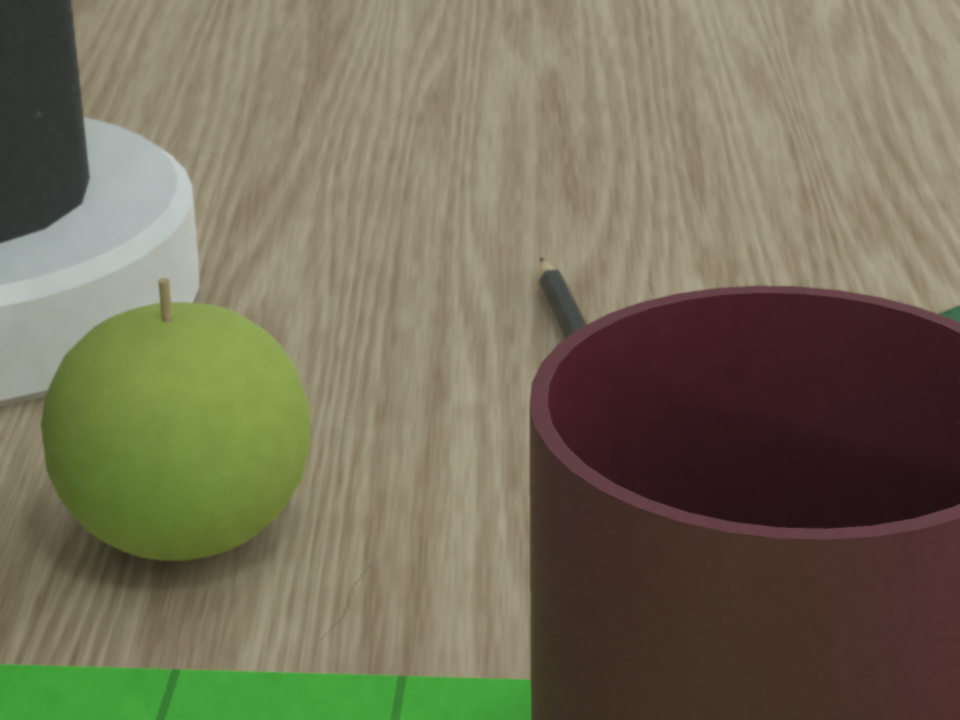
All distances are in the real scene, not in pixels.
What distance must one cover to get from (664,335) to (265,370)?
0.13 m

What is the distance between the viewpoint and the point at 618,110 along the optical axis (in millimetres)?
774

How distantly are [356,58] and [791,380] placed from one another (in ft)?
1.45

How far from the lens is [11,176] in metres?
0.59

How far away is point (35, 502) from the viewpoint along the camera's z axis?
0.55 meters

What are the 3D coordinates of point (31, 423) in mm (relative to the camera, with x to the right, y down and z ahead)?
(-118, 17, 583)

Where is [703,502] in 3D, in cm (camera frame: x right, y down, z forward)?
(4.2, 2.7, 42.2)

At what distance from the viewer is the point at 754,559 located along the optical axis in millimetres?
332

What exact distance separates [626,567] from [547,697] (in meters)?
0.04

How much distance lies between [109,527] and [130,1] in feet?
1.40

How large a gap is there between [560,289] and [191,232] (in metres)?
0.11

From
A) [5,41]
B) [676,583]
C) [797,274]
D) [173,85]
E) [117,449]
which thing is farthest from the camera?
[173,85]

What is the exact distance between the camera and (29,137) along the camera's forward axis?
0.59 m

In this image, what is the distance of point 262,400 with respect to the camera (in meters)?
0.50

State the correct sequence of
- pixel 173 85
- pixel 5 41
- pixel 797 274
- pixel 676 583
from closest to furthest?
pixel 676 583, pixel 5 41, pixel 797 274, pixel 173 85

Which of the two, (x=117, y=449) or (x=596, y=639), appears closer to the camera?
(x=596, y=639)

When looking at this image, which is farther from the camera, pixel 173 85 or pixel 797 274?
pixel 173 85

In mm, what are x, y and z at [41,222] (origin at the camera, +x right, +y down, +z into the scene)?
(-120, -37, 606)

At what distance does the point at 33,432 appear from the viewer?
579 mm

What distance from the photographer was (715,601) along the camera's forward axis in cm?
33.8

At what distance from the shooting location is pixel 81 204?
62.2 cm

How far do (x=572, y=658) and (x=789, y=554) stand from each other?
0.162 feet
